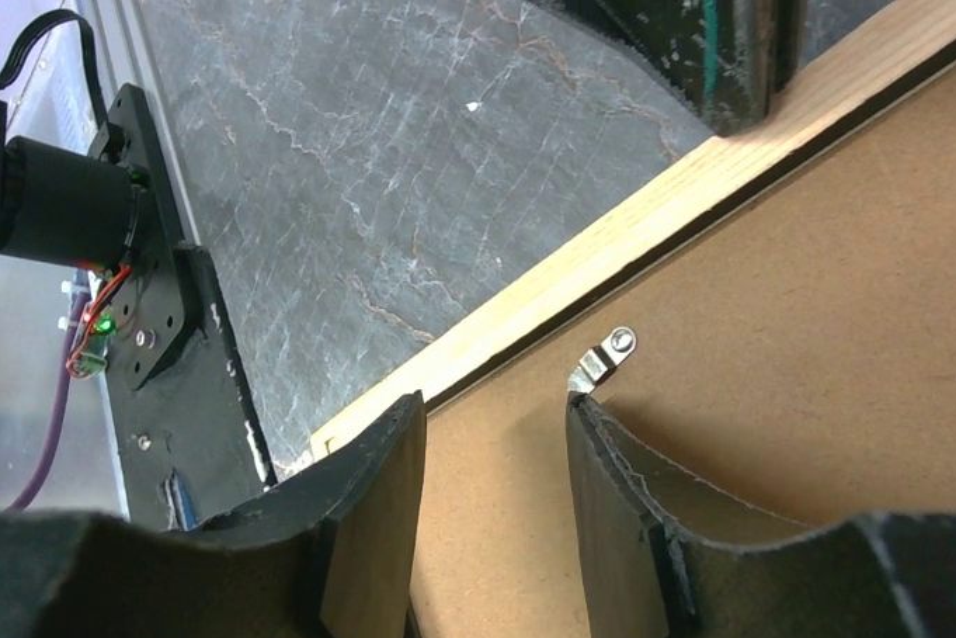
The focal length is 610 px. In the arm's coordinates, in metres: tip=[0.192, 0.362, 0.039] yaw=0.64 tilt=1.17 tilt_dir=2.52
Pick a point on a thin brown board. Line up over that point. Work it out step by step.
Thin brown board: at (861, 370)
Going straight down, the gripper lands at: (538, 410)
Offset right in the image: about 0.079 m
Offset up in the image: about 0.005 m
Image right, in the arm's axes = (cos(yaw), sin(yaw)) = (cos(0.64), sin(0.64)) = (0.802, 0.597)
Image up, in the arm's axes = (-sin(yaw), cos(yaw)) = (-0.597, 0.802)
Move = offset right * image right + offset up * image up = 0.079 * (0.802, 0.597) + 0.005 * (-0.597, 0.802) = (0.060, 0.051) m
Target = tip + move = (0.192, 0.362) + (0.060, 0.051) = (0.252, 0.413) m
Distance to move = sqrt(0.060^2 + 0.051^2) = 0.079 m
Lined up before the move (within 0.02 m)? 0.079 >= 0.02, so no
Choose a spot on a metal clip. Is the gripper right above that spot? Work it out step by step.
Metal clip: at (609, 353)
Going straight down, the gripper lands at: (538, 410)
Offset right in the image: about 0.023 m
Offset up in the image: about 0.014 m
Image right, in the arm's axes = (cos(yaw), sin(yaw)) = (cos(0.64), sin(0.64)) = (0.802, 0.597)
Image up, in the arm's axes = (-sin(yaw), cos(yaw)) = (-0.597, 0.802)
Move = offset right * image right + offset up * image up = 0.023 * (0.802, 0.597) + 0.014 * (-0.597, 0.802) = (0.010, 0.025) m
Target = tip + move = (0.192, 0.362) + (0.010, 0.025) = (0.202, 0.387) m
Distance to move = sqrt(0.010^2 + 0.025^2) = 0.027 m
Lined up (within 0.02 m)? 0.027 >= 0.02, so no
